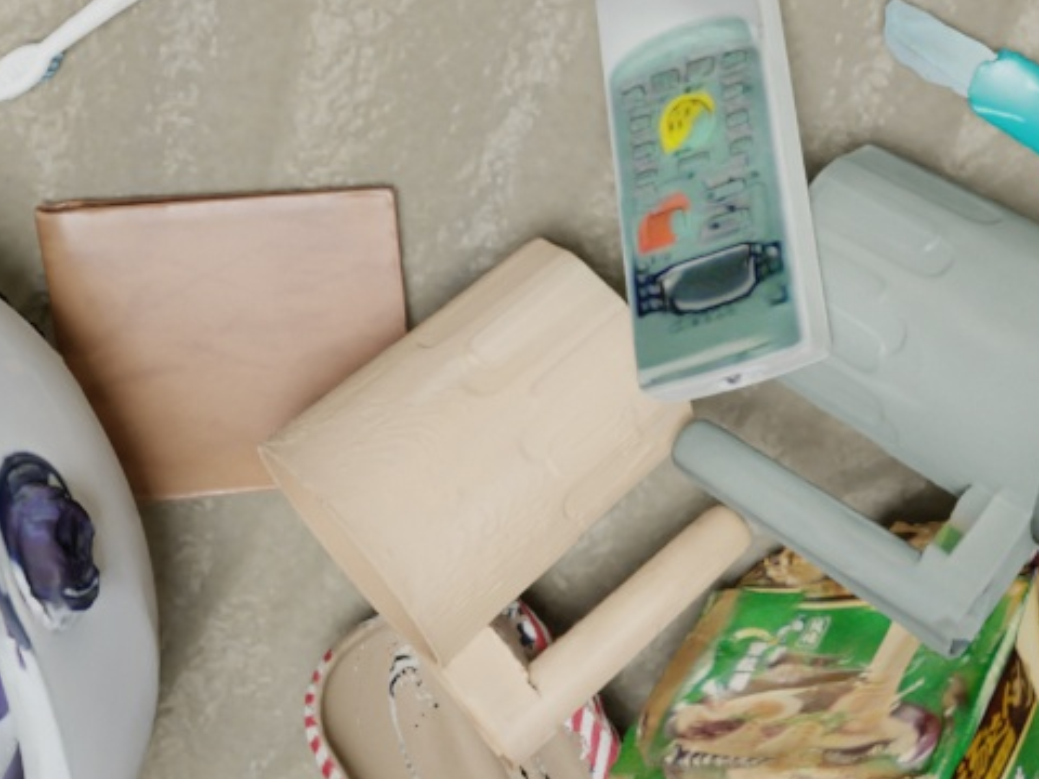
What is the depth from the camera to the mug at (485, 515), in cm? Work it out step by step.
Edge pixels: (405, 334), (650, 642)
Real span across the view ~ 11.8 cm
Span in pixels = sqrt((650 - 405)**2 + (642 - 334)**2) = 394 px
Focal length ~ 1990 px
Distance = focal length * real span / span in pixels = 1990 * 11.8 / 394 = 59.6 cm
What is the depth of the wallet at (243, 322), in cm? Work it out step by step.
Edge pixels: (50, 317), (408, 317)
Real span across the view ~ 11.5 cm
Span in pixels = 408 - 50 = 358 px
Distance = focal length * real span / span in pixels = 1990 * 11.5 / 358 = 63.9 cm
